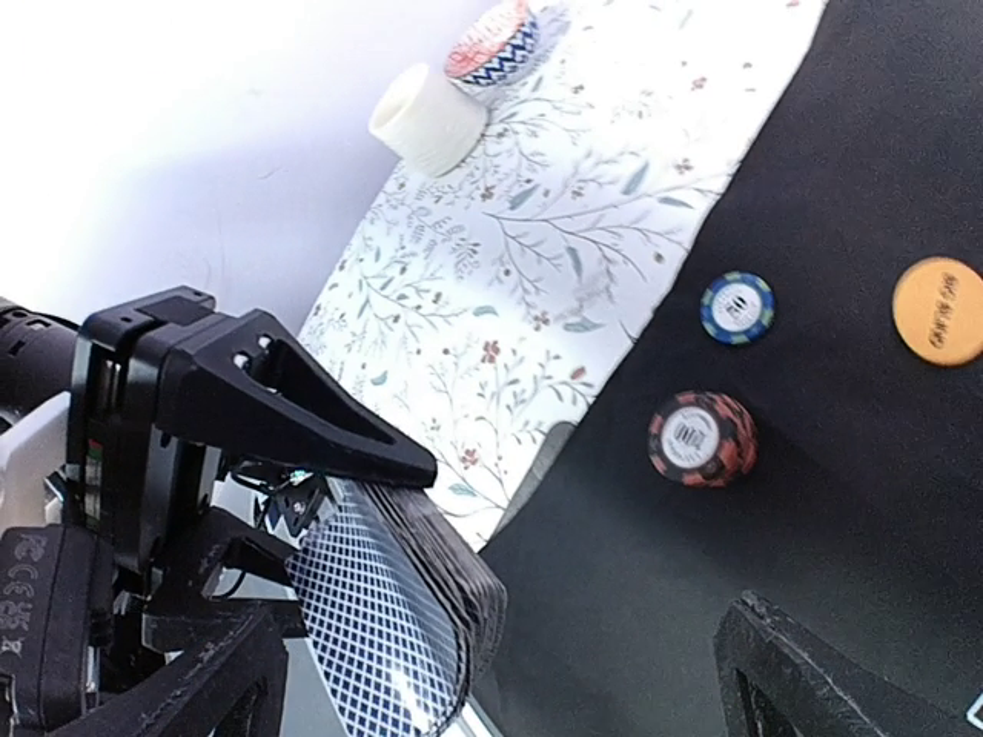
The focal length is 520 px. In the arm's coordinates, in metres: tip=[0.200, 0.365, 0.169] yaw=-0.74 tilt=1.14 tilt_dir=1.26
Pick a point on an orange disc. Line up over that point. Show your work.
Orange disc: at (940, 292)
Going straight down, the gripper lands at: (744, 614)
Error right in the image ≈ 0.127 m
Error up in the image ≈ 0.109 m
Image right, in the arm's axes = (cos(yaw), sin(yaw)) = (cos(-0.74), sin(-0.74)) = (0.738, -0.674)
Image up, in the arm's axes = (-sin(yaw), cos(yaw)) = (0.674, 0.738)
Move = error right * image right + error up * image up = 0.127 * (0.738, -0.674) + 0.109 * (0.674, 0.738) = (0.167, -0.005) m
New position = tip + move = (0.200, 0.365) + (0.167, -0.005) = (0.367, 0.360) m
Length of the move = sqrt(0.167^2 + (-0.005)^2) = 0.167 m
Lined up already (within 0.02 m)? 0.167 >= 0.02, so no
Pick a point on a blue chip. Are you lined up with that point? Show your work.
Blue chip: at (739, 300)
Going straight down, the gripper lands at: (744, 614)
Error right in the image ≈ 0.031 m
Error up in the image ≈ 0.150 m
Image right, in the arm's axes = (cos(yaw), sin(yaw)) = (cos(-0.74), sin(-0.74)) = (0.738, -0.674)
Image up, in the arm's axes = (-sin(yaw), cos(yaw)) = (0.674, 0.738)
Move = error right * image right + error up * image up = 0.031 * (0.738, -0.674) + 0.150 * (0.674, 0.738) = (0.124, 0.090) m
New position = tip + move = (0.200, 0.365) + (0.124, 0.090) = (0.324, 0.455) m
Length of the move = sqrt(0.124^2 + 0.090^2) = 0.153 m
Lined up (within 0.02 m)? 0.153 >= 0.02, so no
